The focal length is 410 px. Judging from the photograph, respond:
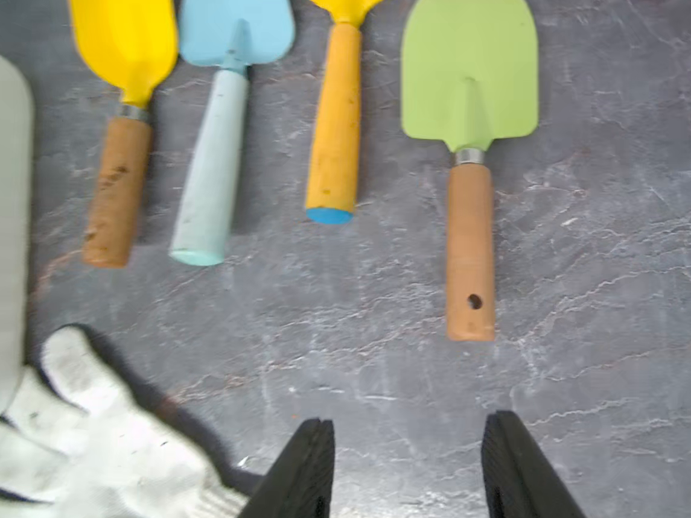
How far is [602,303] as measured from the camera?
7.69 inches

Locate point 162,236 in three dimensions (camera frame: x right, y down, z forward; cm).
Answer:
(-11.0, -1.5, 26.9)

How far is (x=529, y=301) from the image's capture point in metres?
0.206

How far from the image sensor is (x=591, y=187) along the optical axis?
0.196m

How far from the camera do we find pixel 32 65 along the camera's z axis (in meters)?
0.298

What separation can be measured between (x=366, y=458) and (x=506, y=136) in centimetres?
18.1

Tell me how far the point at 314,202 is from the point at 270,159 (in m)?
0.062

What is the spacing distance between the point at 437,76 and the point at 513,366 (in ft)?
0.504

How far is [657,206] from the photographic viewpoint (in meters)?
0.186

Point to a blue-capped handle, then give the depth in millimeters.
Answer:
(334, 128), 209 millimeters

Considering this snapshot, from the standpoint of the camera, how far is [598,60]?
0.634 ft

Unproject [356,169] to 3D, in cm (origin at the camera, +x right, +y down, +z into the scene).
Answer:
(0.7, -4.5, 21.3)

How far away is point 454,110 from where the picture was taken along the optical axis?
0.212m

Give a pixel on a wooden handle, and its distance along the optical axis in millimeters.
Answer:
(471,243), 189 millimeters

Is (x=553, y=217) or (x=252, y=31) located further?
(x=252, y=31)

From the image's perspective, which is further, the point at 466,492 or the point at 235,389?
the point at 235,389

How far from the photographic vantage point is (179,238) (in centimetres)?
21.9

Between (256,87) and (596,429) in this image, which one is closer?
(596,429)

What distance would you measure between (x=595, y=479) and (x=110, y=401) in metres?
0.271
